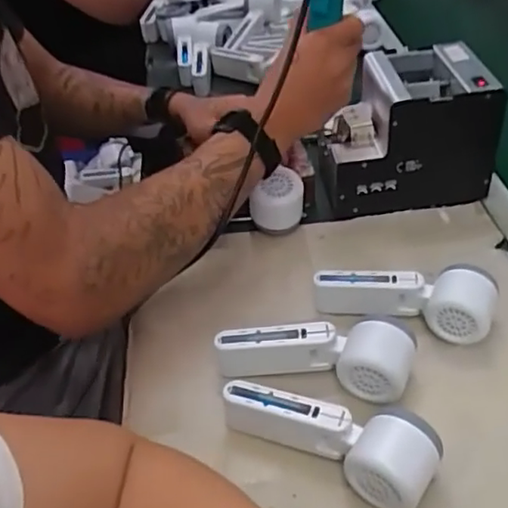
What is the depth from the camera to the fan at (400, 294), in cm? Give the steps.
Edge pixels: (315, 303), (497, 303)
Actual span parallel to the image plane ≈ 17.1 cm
Span in pixels = 497 - 315 = 182 px
Focal length ≈ 590 px
Depth = focal length × actual span / span in pixels = 590 × 17.1 / 182 = 55.4 cm
